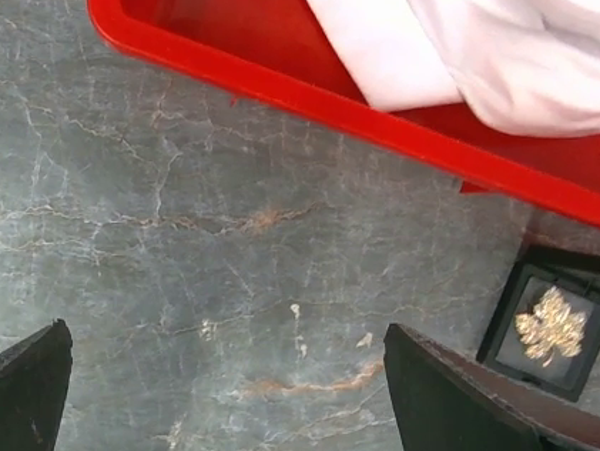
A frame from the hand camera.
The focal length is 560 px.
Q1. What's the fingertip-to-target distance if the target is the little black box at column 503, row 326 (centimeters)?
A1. 25.4cm

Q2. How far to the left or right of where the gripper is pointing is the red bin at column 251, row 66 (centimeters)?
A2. right 1.0cm

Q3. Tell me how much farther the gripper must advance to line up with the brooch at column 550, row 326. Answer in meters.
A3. 0.106m

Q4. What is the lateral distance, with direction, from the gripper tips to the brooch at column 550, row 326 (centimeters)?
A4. right 19.6cm

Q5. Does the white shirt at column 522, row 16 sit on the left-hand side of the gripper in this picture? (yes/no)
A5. no

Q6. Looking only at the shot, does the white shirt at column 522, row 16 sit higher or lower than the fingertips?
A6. higher

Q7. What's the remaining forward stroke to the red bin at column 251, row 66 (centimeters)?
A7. 14.0cm

